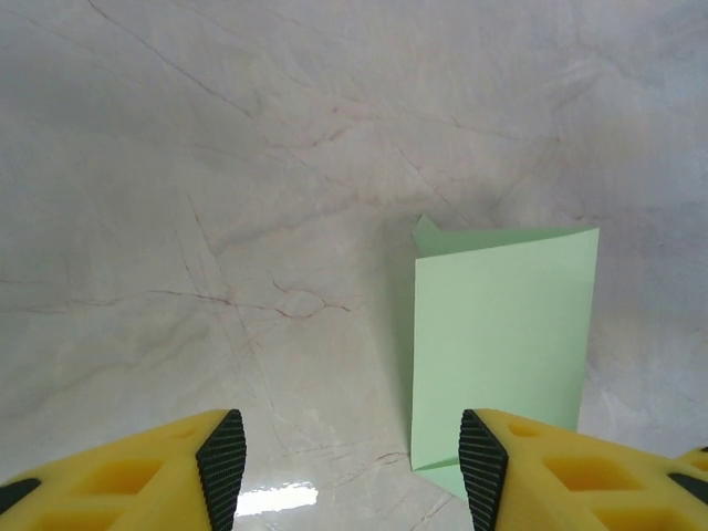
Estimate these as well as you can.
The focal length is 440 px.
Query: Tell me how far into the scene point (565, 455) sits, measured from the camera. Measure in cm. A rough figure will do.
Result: It's roughly 7 centimetres from the lens.
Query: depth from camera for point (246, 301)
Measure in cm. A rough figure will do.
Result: That's 15 centimetres.
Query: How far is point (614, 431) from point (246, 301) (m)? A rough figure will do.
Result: It comes to 0.30 metres.
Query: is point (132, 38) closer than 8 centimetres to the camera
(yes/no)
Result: No
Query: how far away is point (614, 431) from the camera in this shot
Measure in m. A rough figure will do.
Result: 0.31 metres.
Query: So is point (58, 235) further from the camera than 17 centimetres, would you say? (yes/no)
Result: No
